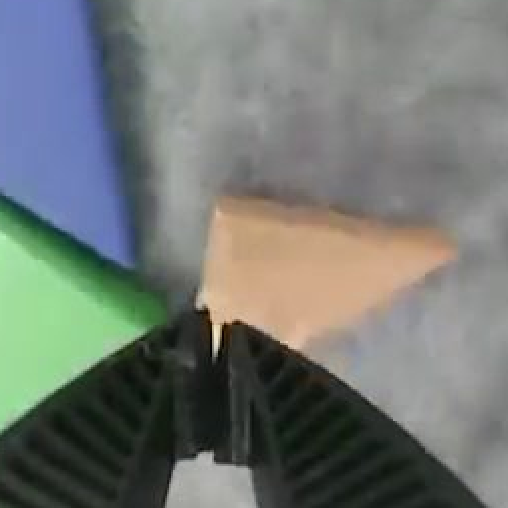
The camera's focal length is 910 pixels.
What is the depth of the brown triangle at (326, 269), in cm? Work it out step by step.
Physical size ≈ 1.8 cm
Endpoints: (314, 337), (337, 213)
Apparent size = sqrt((337 - 314)^2 + (337 - 213)^2) = 126 px
Depth = focal length * physical size / apparent size = 910 * 1.8 / 126 = 13.0 cm
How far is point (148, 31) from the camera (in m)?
0.121
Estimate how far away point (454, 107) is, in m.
0.125
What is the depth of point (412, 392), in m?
0.141
